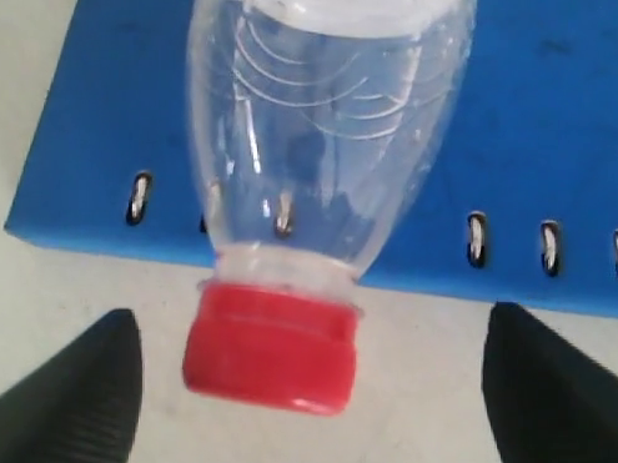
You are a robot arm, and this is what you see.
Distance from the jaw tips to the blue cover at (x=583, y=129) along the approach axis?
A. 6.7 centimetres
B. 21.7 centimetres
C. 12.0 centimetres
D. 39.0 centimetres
A.
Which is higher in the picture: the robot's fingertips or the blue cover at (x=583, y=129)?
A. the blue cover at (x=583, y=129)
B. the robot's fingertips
A.
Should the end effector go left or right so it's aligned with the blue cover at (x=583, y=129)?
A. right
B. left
A.
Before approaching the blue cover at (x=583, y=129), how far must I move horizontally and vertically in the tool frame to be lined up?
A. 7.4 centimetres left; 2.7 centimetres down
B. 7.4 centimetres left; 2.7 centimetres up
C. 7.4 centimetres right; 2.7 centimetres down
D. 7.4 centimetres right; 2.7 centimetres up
D.
